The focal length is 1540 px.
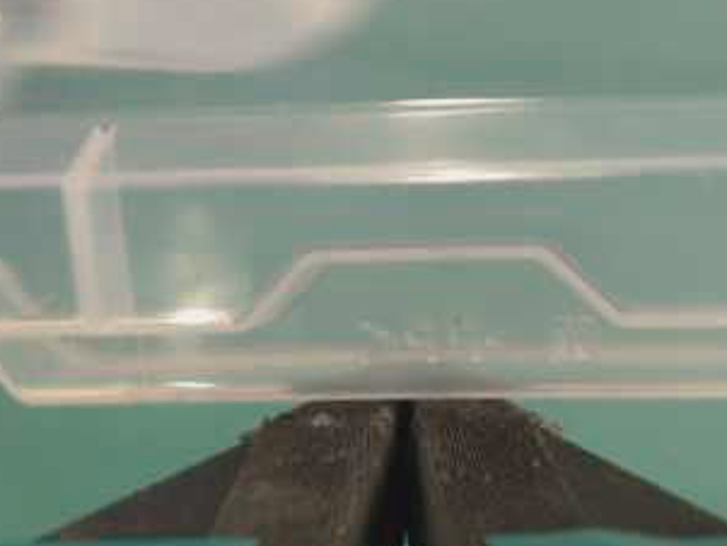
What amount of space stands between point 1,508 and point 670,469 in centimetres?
17.9

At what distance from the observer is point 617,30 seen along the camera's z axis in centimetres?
36.5

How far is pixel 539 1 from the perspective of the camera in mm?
363

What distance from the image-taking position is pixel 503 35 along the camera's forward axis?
1.200 feet

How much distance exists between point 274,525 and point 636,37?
0.947ft

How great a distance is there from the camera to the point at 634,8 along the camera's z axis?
0.364 m

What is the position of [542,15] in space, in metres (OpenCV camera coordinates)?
(0.042, -0.061, 0.364)

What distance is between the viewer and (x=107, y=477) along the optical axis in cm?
40.9

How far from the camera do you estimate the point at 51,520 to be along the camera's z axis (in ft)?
1.357

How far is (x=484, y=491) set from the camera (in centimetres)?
10.4

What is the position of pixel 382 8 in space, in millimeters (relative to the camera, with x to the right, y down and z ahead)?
(4, -61, 357)

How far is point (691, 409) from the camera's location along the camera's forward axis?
0.401m

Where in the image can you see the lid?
[433, 269]
